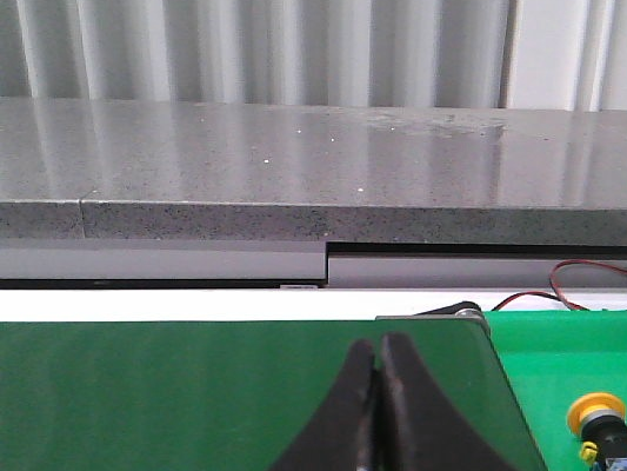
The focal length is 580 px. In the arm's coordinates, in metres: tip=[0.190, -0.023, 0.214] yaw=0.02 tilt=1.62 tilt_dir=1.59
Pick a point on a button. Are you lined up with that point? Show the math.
Button: at (618, 450)
Where the gripper would land, going straight down: below the picture
Error right in the picture ~ 0.143 m
Error up in the picture ~ 0.186 m
Picture right, in the arm's axes = (cos(yaw), sin(yaw)) = (cos(0.02), sin(0.02)) = (1.000, 0.020)
Picture up, in the arm's axes = (-sin(yaw), cos(yaw)) = (-0.020, 1.000)
Move = error right * picture right + error up * picture up = 0.143 * (1.000, 0.020) + 0.186 * (-0.020, 1.000) = (0.139, 0.189) m
New position = tip + move = (0.190, -0.023) + (0.139, 0.189) = (0.329, 0.166) m
Length of the move = sqrt(0.139**2 + 0.189**2) = 0.235 m
Lined up (within 0.02 m)? 0.235 >= 0.02, so no
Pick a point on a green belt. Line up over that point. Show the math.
Green belt: at (213, 406)
Where the gripper would land, going straight down: below the picture
Error right in the picture ~ -0.089 m
Error up in the picture ~ 0.168 m
Picture right, in the arm's axes = (cos(yaw), sin(yaw)) = (cos(0.02), sin(0.02)) = (1.000, 0.020)
Picture up, in the arm's axes = (-sin(yaw), cos(yaw)) = (-0.020, 1.000)
Move = error right * picture right + error up * picture up = -0.089 * (1.000, 0.020) + 0.168 * (-0.020, 1.000) = (-0.092, 0.166) m
New position = tip + move = (0.190, -0.023) + (-0.092, 0.166) = (0.098, 0.143) m
Length of the move = sqrt((-0.092)**2 + 0.166**2) = 0.190 m
Lined up to begin with (within 0.02 m)? 0.190 >= 0.02, so no
